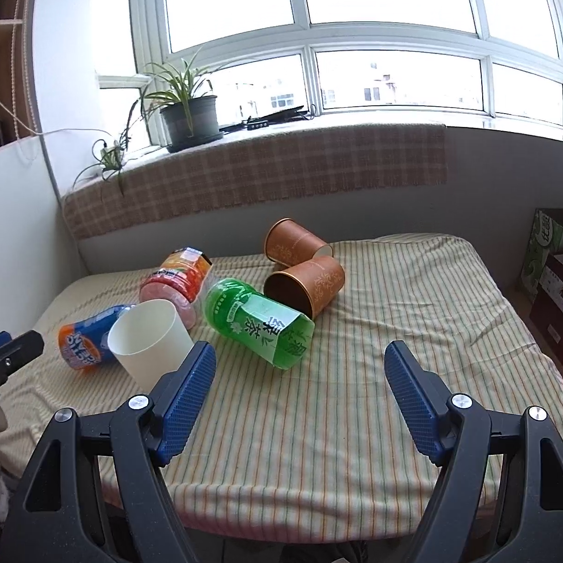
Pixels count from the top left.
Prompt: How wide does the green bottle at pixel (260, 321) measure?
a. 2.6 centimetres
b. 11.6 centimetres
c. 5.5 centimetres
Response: c

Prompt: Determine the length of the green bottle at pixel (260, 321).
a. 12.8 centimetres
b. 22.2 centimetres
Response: a

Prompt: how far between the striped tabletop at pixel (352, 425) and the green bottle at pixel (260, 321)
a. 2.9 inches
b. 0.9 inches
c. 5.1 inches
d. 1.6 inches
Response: c

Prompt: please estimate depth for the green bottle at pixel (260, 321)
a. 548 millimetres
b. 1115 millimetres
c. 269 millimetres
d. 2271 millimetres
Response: c

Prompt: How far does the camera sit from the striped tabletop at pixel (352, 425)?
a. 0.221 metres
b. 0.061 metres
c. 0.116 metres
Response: a

